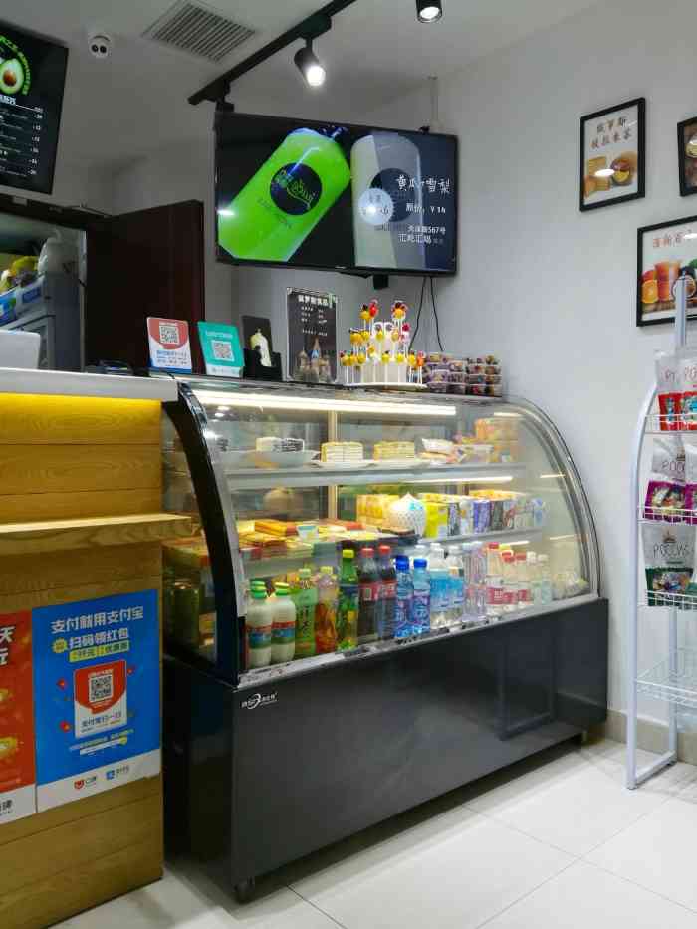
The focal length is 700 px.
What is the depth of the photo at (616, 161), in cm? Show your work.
Opposite edges: (612, 106), (612, 205)
Physical span: about 34.8 cm
Span in the image = 205 - 106 = 99 px
Depth = focal length * physical span / span in the image = 700 * 34.8 / 99 = 246.1 cm
